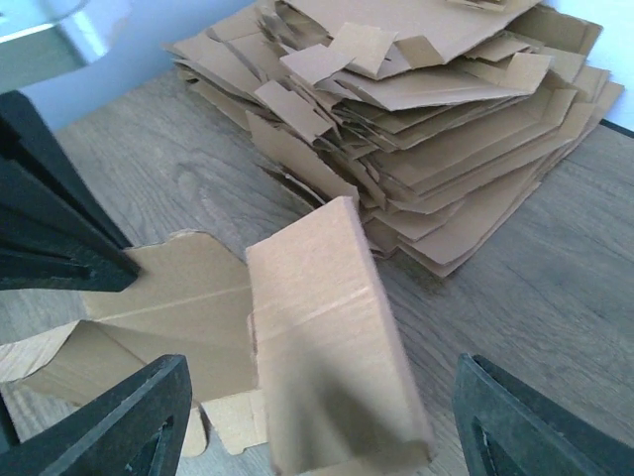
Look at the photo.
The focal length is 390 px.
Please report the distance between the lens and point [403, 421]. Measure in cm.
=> 10.1
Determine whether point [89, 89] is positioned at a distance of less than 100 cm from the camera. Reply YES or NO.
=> YES
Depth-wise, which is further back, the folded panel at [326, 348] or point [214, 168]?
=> point [214, 168]
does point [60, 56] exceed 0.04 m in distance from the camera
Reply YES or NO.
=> YES
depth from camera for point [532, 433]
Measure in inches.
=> 2.6
